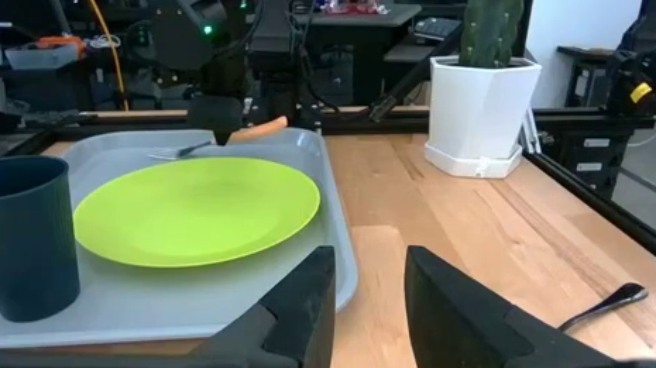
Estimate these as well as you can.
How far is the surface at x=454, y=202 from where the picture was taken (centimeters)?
51.9 cm
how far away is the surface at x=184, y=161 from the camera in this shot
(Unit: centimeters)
57.6 cm
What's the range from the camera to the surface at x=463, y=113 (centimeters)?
56.0 cm
